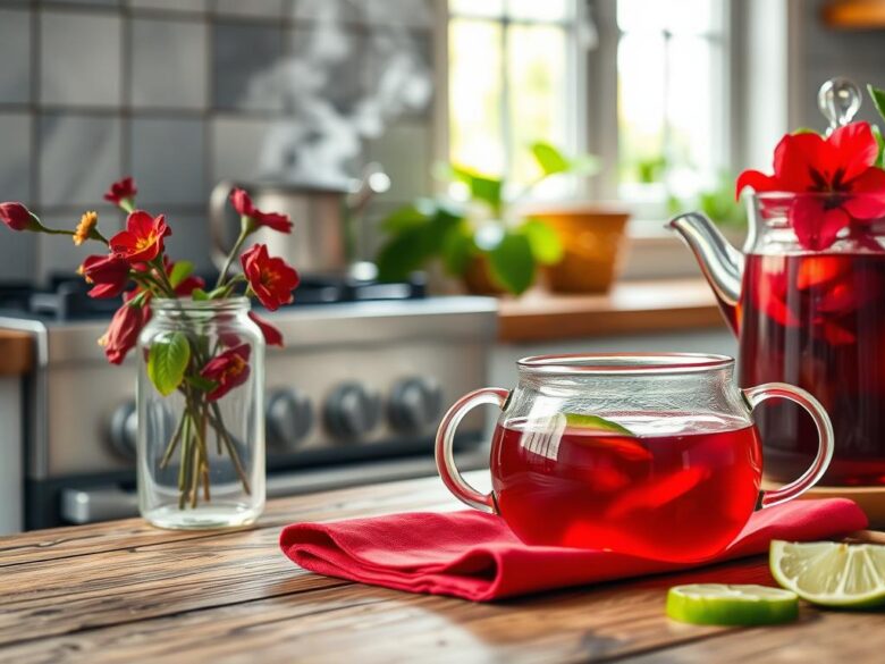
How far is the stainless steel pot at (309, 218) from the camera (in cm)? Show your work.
Edges: (208, 207), (390, 186)
True span ~ 27.9 cm
Span in the image = sqrt((390 - 208)**2 + (207 - 186)**2) = 183 px
Focal length ~ 1530 px
Depth = focal length * true span / span in the image = 1530 * 27.9 / 183 = 233.3 cm
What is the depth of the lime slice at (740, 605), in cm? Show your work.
Edges: (664, 605), (799, 605)
True span ~ 6.7 cm
Span in the image = 799 - 664 = 135 px
Depth = focal length * true span / span in the image = 1530 * 6.7 / 135 = 75.9 cm
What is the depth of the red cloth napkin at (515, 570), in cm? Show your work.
Edges: (278, 548), (862, 529)
True span ~ 34.0 cm
Span in the image = sqrt((862 - 278)**2 + (548 - 529)**2) = 584 px
Depth = focal length * true span / span in the image = 1530 * 34.0 / 584 = 89.1 cm
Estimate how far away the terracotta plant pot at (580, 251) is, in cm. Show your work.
Edges: (529, 216), (630, 215)
True span ~ 18.1 cm
Span in the image = sqrt((630 - 529)**2 + (216 - 215)**2) = 101 px
Depth = focal length * true span / span in the image = 1530 * 18.1 / 101 = 274.2 cm
